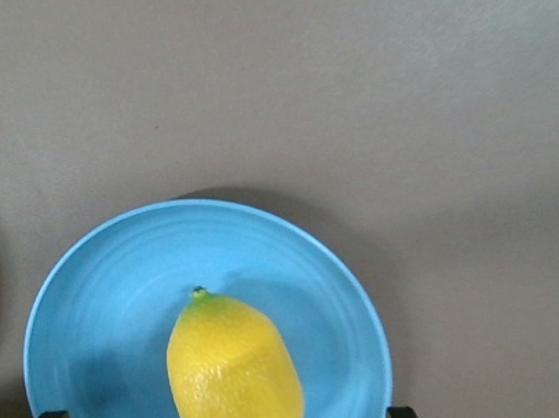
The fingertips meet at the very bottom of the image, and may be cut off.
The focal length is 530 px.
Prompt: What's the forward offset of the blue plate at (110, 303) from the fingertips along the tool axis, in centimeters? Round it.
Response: 12 cm.

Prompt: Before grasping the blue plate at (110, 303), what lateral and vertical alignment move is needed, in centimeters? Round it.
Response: 7 cm left, then 0 cm up.

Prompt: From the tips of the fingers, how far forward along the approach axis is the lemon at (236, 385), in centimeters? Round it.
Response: 7 cm.

